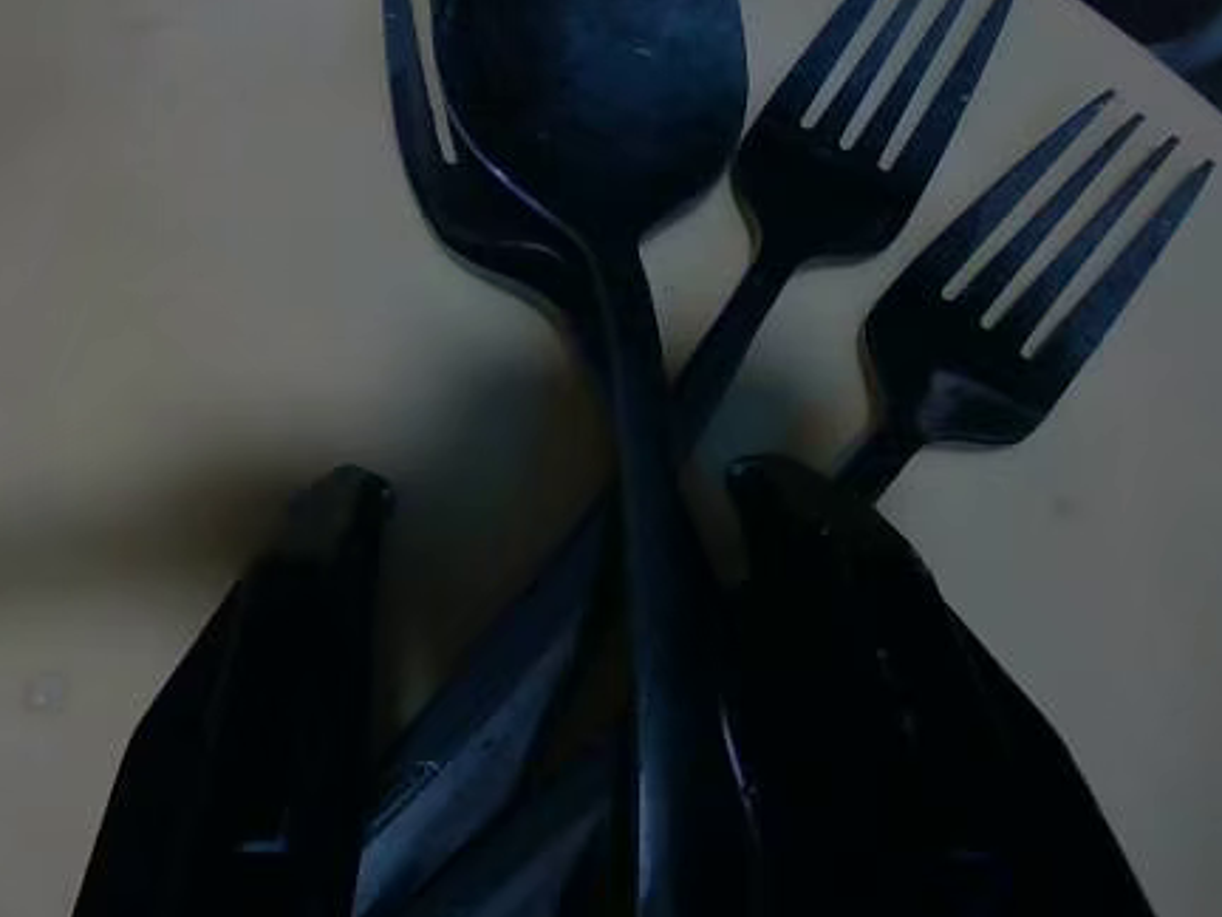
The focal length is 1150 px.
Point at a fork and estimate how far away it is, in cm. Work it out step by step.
Pixel: (957, 369)
Endpoints: (925, 247), (1084, 364)
Apparent size = √((1084 - 925)² + (364 - 247)²) = 197 px
Real size ≈ 2.2 cm
Depth = focal length × real size / apparent size = 1150 × 2.2 / 197 = 12.8 cm
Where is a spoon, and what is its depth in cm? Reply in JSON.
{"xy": [592, 41], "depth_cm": 12.5}
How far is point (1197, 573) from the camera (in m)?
0.12
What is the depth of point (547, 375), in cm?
12.1
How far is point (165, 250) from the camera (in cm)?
12.2
